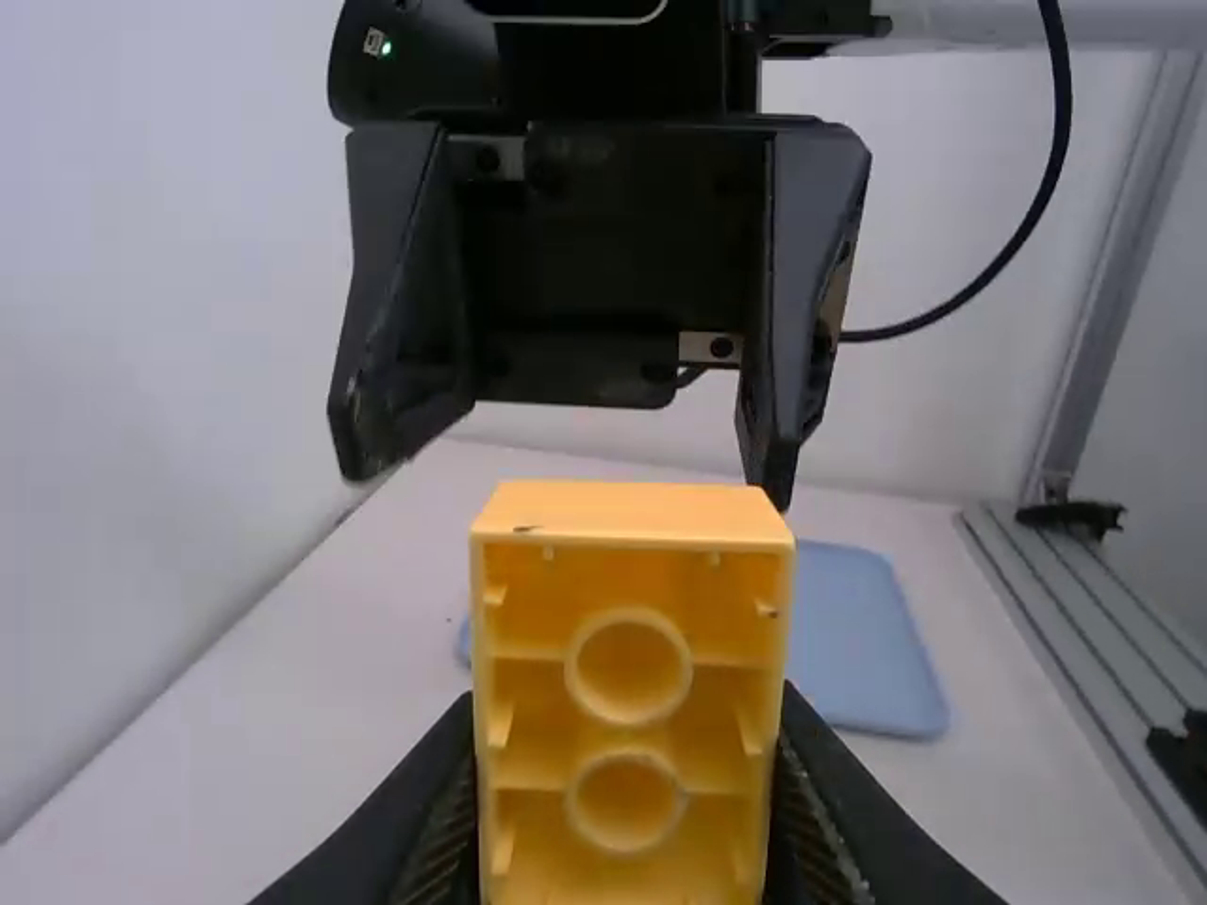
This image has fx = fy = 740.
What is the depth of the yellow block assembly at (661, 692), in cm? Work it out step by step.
True size ≈ 3.2 cm
Edge pixels: (476, 692), (779, 692)
Size in the image = 779 - 476 = 303 px
Distance = focal length · true size / size in the image = 740 · 3.2 / 303 = 7.8 cm
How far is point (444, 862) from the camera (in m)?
0.066
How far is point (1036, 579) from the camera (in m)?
0.737
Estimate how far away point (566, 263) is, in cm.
17.4
